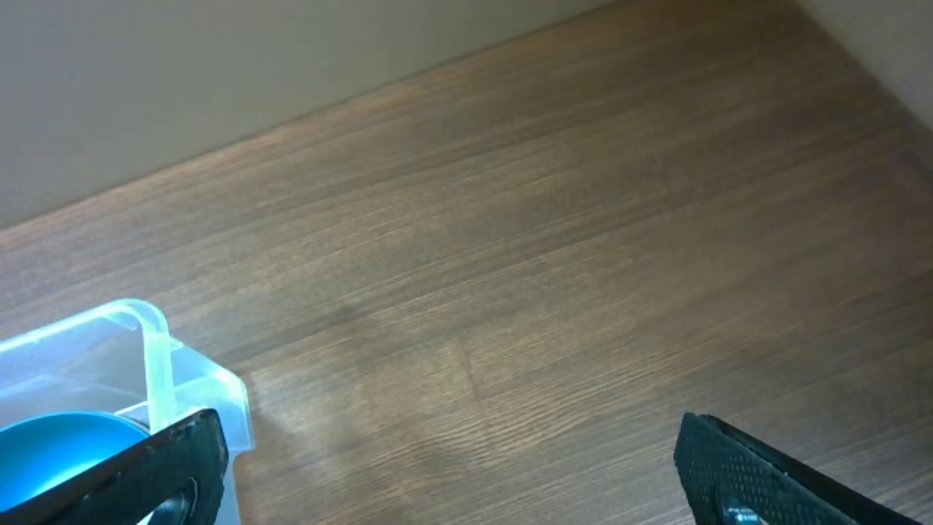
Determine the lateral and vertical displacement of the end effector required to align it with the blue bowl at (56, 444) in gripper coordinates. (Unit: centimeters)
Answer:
Left 29 centimeters / down 18 centimeters.
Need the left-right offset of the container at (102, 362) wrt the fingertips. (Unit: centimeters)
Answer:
Left 24 centimeters.
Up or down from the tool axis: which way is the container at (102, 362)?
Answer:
Down.
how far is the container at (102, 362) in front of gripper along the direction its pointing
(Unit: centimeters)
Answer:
18 centimeters.
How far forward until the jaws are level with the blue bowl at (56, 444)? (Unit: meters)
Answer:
0.17 meters.
